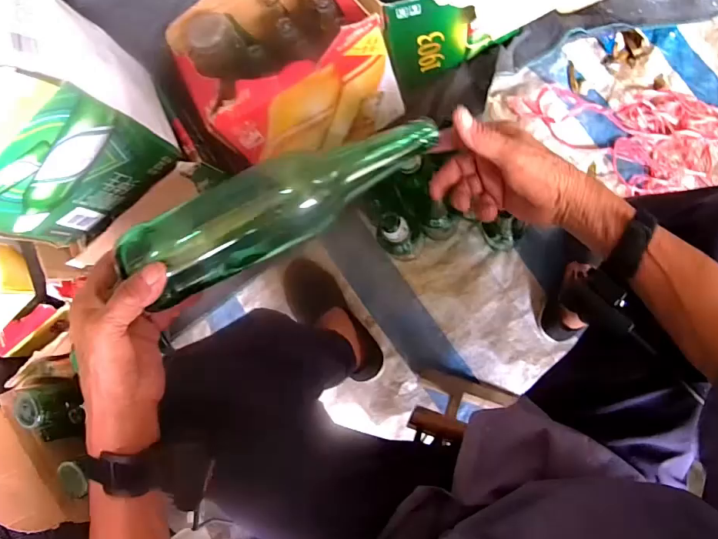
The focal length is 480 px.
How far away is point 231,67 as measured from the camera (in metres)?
0.717

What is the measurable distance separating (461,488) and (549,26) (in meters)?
0.887

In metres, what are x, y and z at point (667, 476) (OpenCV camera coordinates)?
(0.317, 0.215, 0.374)

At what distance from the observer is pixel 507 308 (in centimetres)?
81.6

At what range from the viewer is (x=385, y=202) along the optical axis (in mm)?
727

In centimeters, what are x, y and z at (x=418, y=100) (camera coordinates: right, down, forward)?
(12.2, -32.7, 88.5)

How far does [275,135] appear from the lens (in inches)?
27.98

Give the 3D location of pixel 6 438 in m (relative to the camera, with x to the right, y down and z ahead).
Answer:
(-0.568, 0.298, 0.589)

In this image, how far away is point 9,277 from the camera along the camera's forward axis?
577mm

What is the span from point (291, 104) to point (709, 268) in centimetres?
57.7

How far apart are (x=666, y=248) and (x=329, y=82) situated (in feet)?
1.673

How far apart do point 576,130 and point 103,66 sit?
0.815 meters

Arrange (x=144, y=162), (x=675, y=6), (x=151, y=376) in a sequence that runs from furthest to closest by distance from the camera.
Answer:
(x=675, y=6) → (x=144, y=162) → (x=151, y=376)

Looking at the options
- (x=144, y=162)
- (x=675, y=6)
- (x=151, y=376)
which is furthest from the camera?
(x=675, y=6)

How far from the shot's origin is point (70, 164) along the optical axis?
0.512 metres

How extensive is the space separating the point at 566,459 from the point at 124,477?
38.5cm

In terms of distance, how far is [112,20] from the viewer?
599mm

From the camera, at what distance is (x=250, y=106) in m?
0.641

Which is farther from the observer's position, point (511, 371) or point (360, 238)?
point (360, 238)

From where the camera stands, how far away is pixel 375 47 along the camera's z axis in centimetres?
65.1

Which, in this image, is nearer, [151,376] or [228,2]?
[151,376]

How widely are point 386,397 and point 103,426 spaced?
61.4cm

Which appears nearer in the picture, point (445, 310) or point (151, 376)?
point (151, 376)
